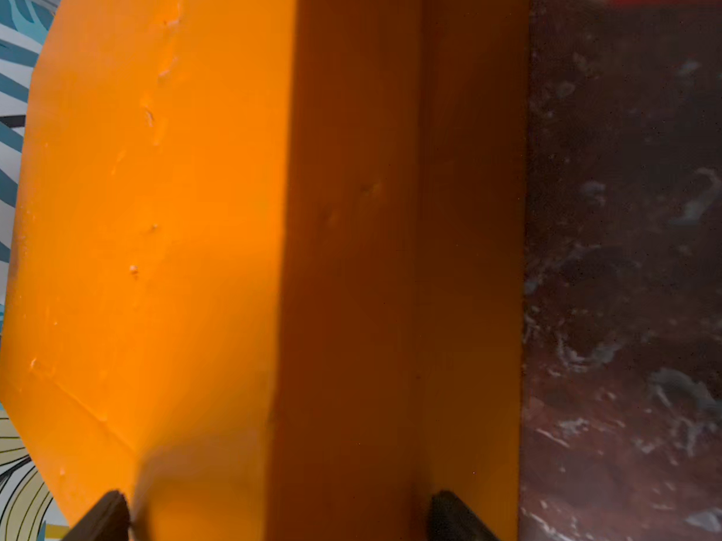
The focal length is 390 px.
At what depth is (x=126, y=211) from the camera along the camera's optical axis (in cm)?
10.6

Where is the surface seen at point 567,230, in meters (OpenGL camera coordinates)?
(0.069, 0.013, -0.157)

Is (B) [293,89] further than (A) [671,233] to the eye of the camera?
No

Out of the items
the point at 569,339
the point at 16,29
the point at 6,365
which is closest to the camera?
the point at 569,339

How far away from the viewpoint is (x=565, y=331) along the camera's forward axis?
0.152m

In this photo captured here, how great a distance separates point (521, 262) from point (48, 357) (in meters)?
0.199

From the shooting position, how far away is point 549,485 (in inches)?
5.81

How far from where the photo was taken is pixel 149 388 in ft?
0.279

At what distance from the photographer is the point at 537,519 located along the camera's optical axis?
148 mm

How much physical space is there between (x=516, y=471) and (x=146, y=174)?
5.93 inches

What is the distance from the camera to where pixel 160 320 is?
0.085 meters

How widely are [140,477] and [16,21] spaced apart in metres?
0.499

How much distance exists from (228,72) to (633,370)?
0.141 meters

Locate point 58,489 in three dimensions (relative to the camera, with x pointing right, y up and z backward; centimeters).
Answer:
(-11.1, -7.6, -12.3)

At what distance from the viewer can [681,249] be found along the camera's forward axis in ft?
0.457

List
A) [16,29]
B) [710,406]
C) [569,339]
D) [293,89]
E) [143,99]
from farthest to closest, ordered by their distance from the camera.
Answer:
[16,29]
[569,339]
[710,406]
[143,99]
[293,89]

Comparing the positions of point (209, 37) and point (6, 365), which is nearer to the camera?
point (209, 37)

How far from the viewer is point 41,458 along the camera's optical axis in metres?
0.144

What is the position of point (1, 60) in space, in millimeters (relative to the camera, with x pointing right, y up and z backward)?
(-368, 204, -343)

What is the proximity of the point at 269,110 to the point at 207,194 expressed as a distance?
0.072 feet

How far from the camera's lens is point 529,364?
0.514 feet

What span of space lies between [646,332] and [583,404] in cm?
2.7

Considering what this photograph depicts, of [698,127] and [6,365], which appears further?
[6,365]
